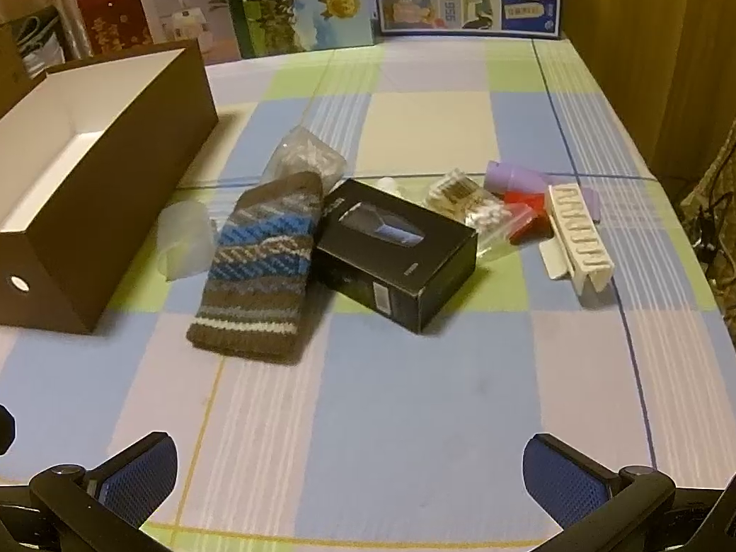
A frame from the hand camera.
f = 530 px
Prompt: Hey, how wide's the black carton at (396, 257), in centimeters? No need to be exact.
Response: ~11 centimeters

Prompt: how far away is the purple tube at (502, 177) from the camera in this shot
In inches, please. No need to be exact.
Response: ~18 inches

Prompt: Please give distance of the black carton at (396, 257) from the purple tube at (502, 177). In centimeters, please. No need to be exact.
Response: ~15 centimeters

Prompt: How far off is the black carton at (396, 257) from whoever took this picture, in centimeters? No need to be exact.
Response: ~37 centimeters

